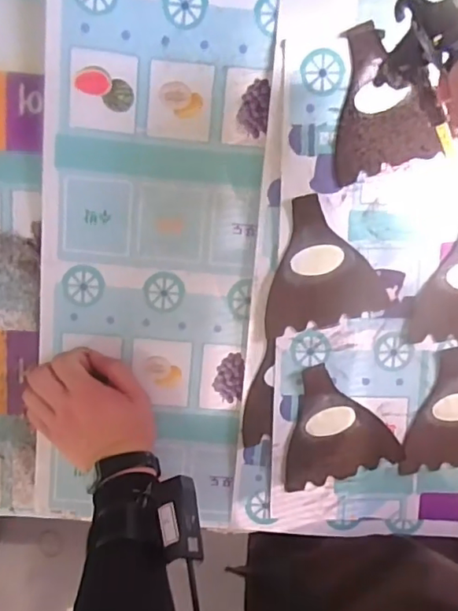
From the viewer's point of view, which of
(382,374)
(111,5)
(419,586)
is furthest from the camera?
(382,374)

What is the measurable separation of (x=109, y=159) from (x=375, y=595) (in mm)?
456

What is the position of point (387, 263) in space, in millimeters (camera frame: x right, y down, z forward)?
(154, -40, 547)

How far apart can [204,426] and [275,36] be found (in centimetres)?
37.3

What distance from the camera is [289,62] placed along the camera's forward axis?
51.6 cm

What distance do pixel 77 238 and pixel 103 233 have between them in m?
0.025

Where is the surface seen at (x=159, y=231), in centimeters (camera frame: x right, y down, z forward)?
(-6.8, -7.0, 54.1)

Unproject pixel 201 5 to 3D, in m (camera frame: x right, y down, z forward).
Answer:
(-0.025, -0.266, 0.517)

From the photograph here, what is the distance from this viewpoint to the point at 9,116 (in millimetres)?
522

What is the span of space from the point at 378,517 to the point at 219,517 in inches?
6.67

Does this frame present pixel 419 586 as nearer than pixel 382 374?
Yes

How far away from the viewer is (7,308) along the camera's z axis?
0.545 meters

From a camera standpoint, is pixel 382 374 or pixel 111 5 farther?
pixel 382 374

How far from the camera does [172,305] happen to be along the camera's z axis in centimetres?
54.9

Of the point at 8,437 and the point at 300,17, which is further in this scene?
the point at 8,437

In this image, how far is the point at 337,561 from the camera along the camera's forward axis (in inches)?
20.12

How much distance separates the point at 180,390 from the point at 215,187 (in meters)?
0.203

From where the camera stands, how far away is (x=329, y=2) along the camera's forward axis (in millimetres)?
517

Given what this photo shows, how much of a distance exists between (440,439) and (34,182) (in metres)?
0.478

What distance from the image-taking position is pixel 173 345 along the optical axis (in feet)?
1.813

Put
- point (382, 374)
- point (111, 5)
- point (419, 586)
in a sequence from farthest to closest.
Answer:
point (382, 374) > point (111, 5) > point (419, 586)

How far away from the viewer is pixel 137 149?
526 millimetres

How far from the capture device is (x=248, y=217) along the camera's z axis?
0.541m
